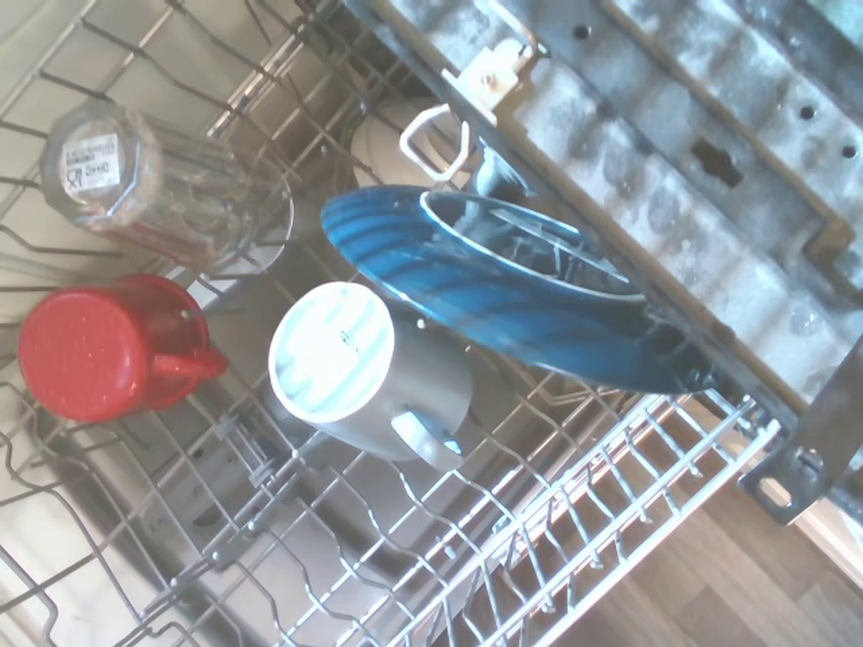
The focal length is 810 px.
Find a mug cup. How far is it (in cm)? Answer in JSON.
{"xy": [358, 376], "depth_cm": 40.7}
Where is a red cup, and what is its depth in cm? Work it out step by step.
Location: (100, 348)
Edge pixels: (105, 285), (134, 412)
Apparent span = sqrt((134 - 105)^2 + (412 - 285)^2) = 130 px
Physical span ≈ 7.6 cm
Depth = focal length * physical span / apparent span = 810 * 7.6 / 130 = 47.4 cm
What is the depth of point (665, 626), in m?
1.085
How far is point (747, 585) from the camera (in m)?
1.081
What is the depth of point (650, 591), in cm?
108.9
